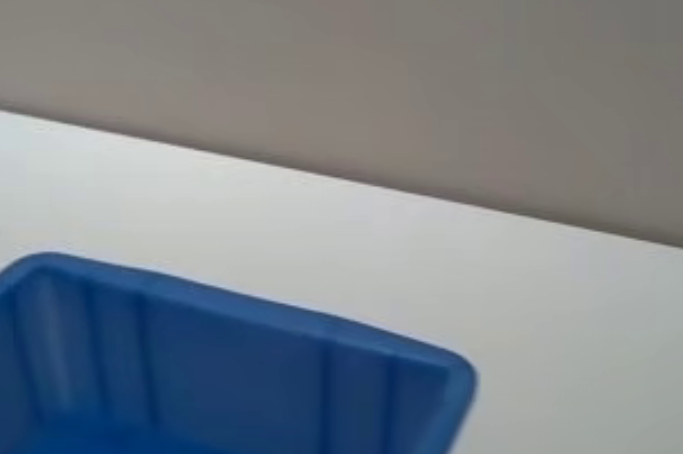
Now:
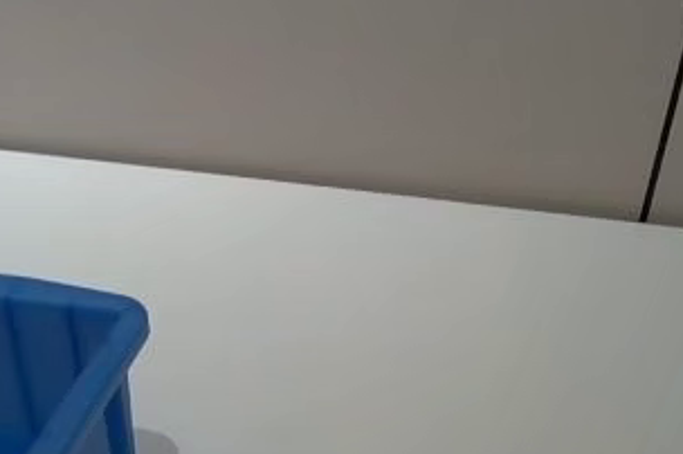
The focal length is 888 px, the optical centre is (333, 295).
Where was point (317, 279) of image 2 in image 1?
[605, 337]
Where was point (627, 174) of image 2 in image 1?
out of view
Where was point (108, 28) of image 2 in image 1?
[394, 54]
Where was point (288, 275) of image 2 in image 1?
[573, 329]
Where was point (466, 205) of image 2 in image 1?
out of view
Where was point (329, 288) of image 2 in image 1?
[618, 349]
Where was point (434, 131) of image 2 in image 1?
out of view
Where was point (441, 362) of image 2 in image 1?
out of view
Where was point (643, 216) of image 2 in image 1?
out of view
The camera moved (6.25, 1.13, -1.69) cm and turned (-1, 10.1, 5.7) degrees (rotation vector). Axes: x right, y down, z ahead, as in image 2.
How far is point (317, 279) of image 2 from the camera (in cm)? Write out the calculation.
Same point in image 1: (605, 337)
Lens distortion: small
With the camera's turn undone = (605, 337) rotated by (1, -10.1, -5.7) degrees = (443, 302)
Disparity in x = 443 - 317 = 126 px
Pixels from centre = 443 - 333 = 110 px
Depth = (focal length * move right - pixels from centre * move ahead) / disparity = (888 * 6.25 - 110 * (-1.69)) / 126 = (5550 - (-185.9)) / 126 = 5735.9 / 126 = 45.5 cm
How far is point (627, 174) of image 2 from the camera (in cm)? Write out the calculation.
Same point in image 1: out of view, so can't triangulate
Depth by eye: about 51.2 cm
